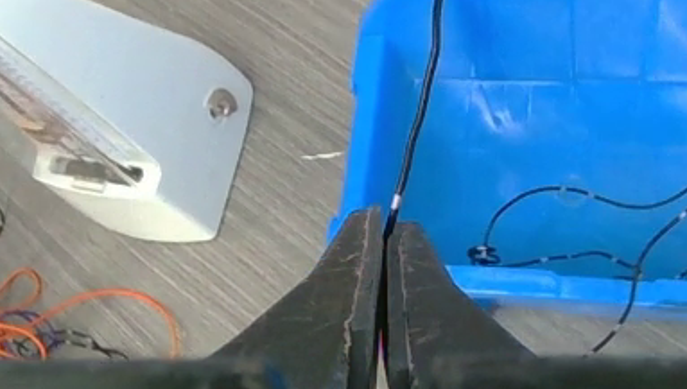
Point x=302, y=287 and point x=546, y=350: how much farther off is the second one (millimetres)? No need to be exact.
286
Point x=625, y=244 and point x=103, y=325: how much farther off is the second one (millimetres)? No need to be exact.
75
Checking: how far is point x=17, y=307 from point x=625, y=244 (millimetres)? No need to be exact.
357
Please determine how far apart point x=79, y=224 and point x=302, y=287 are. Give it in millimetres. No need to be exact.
416
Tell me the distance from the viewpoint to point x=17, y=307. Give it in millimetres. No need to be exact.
487
